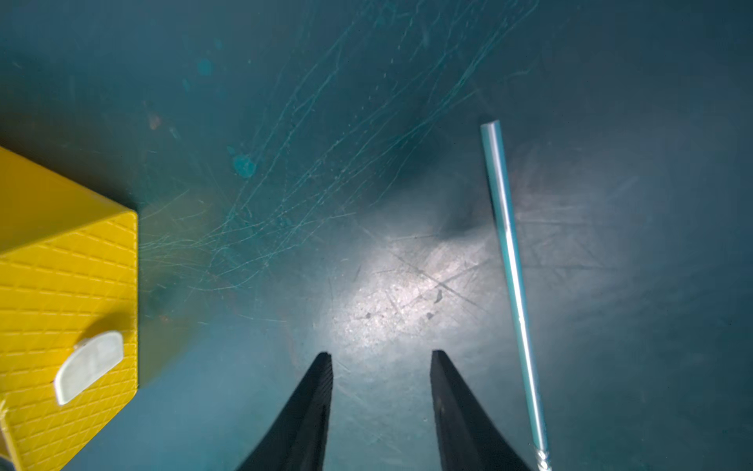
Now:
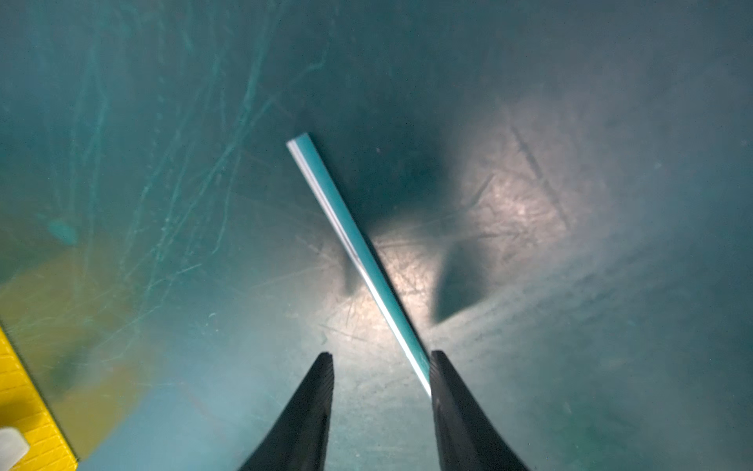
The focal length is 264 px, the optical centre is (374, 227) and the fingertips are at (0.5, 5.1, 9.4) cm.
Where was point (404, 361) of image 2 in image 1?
[506, 330]
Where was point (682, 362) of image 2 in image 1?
out of view
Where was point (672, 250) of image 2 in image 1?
out of view
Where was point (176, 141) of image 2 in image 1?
[382, 109]
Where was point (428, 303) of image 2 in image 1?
[546, 279]
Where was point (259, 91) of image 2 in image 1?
[468, 83]
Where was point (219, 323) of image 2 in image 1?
[347, 268]
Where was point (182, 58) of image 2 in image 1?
[416, 49]
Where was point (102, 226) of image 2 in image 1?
[282, 166]
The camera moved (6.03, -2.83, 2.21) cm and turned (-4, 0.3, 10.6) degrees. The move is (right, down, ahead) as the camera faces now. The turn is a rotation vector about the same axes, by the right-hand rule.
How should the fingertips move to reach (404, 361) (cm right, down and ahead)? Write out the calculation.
Same point in image 1: (506, 330)
Lens distortion: small
Without the rotation = (506, 330) rotated by (4, -0.3, -10.6) degrees = (516, 284)
Parallax in x = 516 − 404 = 112 px
Pixels from centre = 516 − 374 = 142 px
Depth = (focal length × move right − pixels from centre × move ahead) ÷ parallax = (264 × 6.03 − 142 × 2.21) ÷ 112 = (1591.92 − 313.82) ÷ 112 = 1278.1 ÷ 112 = 11.4 cm
Right of the camera ≈ 1.3 cm
Down from the camera ≈ 5.4 cm
Offset = (right, down, depth) − fingertips = (1.3, 5.4, 11.4) − (0.5, 5.1, 9.4) = (0.8, 0.3, 2.0) cm
If I closed now, would that point be between the fingertips? no
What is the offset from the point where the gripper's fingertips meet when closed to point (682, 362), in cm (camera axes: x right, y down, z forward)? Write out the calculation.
Same point in image 1: out of view, so can't triangulate
Depth by eye ≈ 9.5 cm
Right of the camera ≈ 11.1 cm
Down from the camera ≈ 4.6 cm
Offset = (right, down, depth) − fingertips = (11.1, 4.6, 9.5) − (0.5, 5.1, 9.4) = (10.6, -0.5, 0.1) cm
If I closed now, would that point be between the fingertips? no
